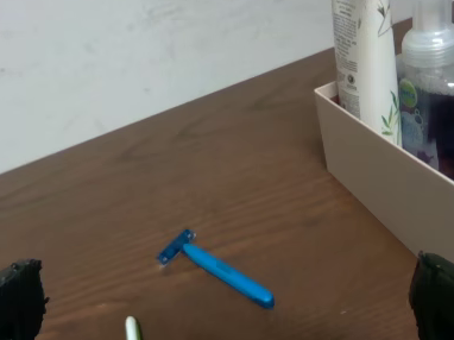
Question: Should the camera pan left to bring the tube to the centre of the shot? Return JSON.
Answer: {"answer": "no"}

Question: To get the tube out of the picture by the shortest sideways route, do I slide it right or left? Return JSON.
Answer: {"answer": "right"}

